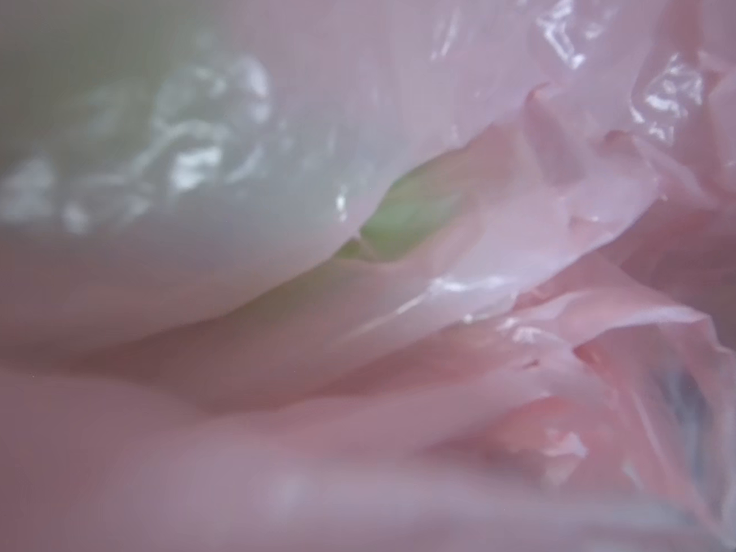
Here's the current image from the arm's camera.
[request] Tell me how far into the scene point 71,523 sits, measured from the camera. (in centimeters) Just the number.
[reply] 6.8
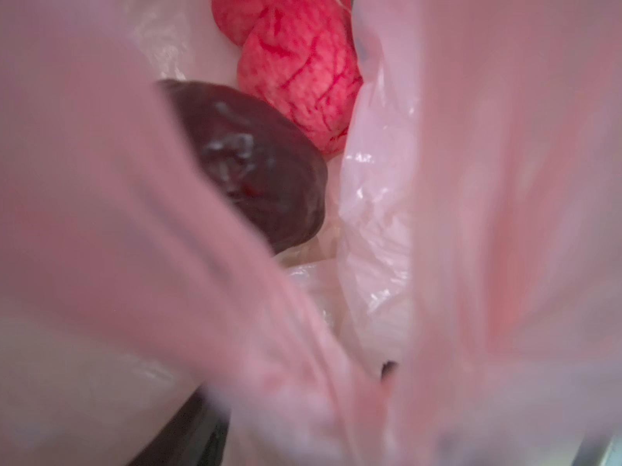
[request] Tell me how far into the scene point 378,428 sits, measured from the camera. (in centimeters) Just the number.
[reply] 12.1
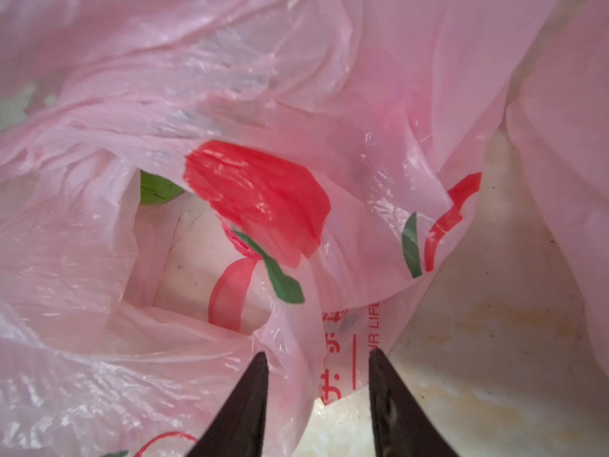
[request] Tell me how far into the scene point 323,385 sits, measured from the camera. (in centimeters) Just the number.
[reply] 15.5
